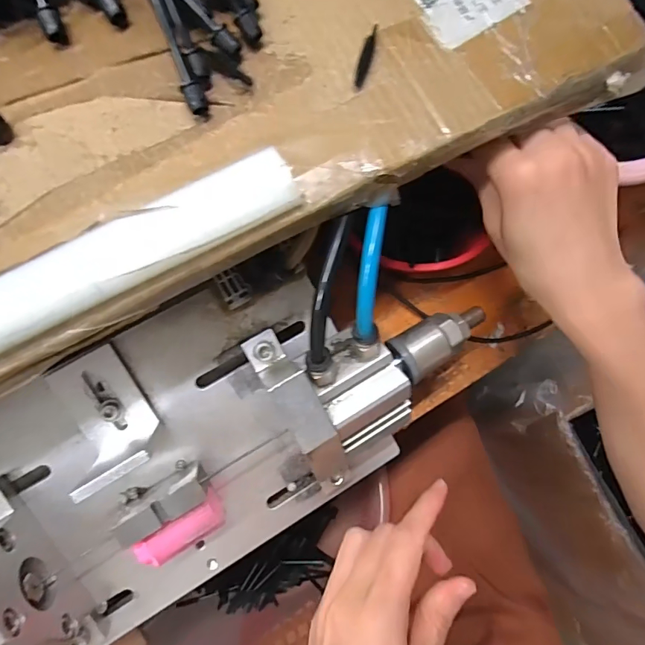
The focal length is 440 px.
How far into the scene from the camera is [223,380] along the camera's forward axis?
273 millimetres

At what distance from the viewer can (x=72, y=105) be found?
0.647 ft

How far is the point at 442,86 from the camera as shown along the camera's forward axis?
0.692ft

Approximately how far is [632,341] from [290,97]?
21.8 cm

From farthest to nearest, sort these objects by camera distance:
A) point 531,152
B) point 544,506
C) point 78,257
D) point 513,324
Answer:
point 544,506
point 513,324
point 531,152
point 78,257

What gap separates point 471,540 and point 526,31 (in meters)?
0.405

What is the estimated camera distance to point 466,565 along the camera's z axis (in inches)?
15.97

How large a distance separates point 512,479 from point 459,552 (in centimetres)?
36.5

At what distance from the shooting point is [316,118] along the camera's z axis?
20.1cm

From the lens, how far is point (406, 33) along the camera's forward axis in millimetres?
214

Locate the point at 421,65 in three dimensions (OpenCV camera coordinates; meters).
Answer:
(0.048, -0.123, 0.212)

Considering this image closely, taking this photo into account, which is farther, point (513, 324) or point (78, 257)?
point (513, 324)

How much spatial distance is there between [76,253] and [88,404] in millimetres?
112

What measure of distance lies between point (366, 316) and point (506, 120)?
0.114m

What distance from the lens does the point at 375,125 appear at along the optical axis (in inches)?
7.95

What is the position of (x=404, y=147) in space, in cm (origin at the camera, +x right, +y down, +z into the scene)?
(3.7, -7.9, 20.0)

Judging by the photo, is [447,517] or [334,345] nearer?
[334,345]

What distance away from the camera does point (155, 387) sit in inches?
10.35

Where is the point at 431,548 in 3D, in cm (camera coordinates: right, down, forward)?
(6.1, 12.7, 24.8)

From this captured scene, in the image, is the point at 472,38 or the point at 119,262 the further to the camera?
the point at 472,38

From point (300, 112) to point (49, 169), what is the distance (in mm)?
113

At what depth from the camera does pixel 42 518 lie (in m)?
0.253

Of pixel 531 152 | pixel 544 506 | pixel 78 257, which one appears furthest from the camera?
pixel 544 506
